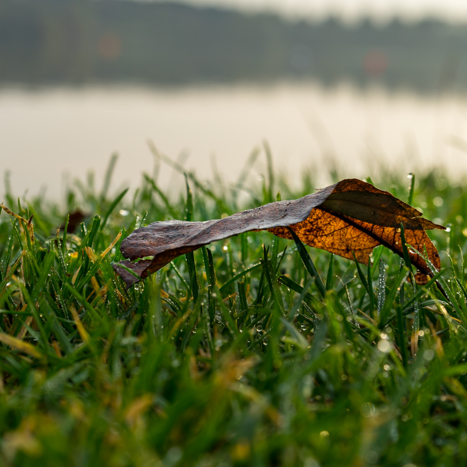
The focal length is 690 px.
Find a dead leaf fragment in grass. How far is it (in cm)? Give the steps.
Pixel: (308, 217)
Edges: (120, 246), (442, 227)
Apparent size = √((442 - 120)² + (246 - 227)²) = 323 px
Actual size ≈ 11.0 cm
Depth = focal length · actual size / apparent size = 690 · 11.0 / 323 = 23.5 cm
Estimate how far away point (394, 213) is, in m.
0.24
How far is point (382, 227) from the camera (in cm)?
24.4
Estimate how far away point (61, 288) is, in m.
0.24
